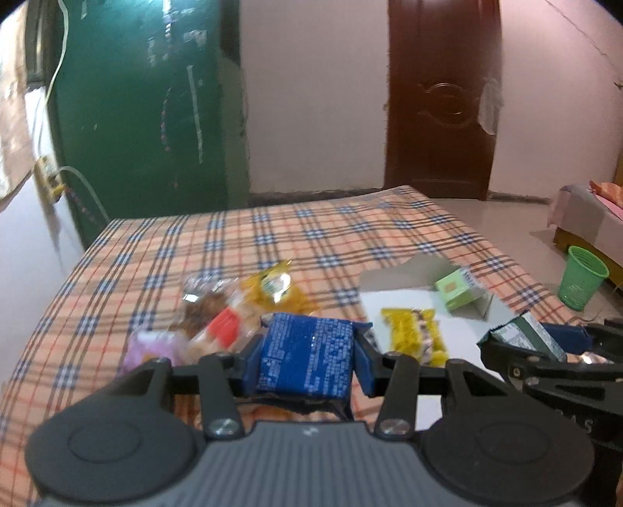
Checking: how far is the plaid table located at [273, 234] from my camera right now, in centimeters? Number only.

55.0

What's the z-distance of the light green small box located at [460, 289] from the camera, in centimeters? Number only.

35.4

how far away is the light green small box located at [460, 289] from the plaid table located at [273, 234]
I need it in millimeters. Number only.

349

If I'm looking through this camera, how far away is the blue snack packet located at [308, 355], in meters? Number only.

0.129

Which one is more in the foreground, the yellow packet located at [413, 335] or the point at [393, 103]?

yellow packet located at [413, 335]

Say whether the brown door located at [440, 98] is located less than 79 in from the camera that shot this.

yes

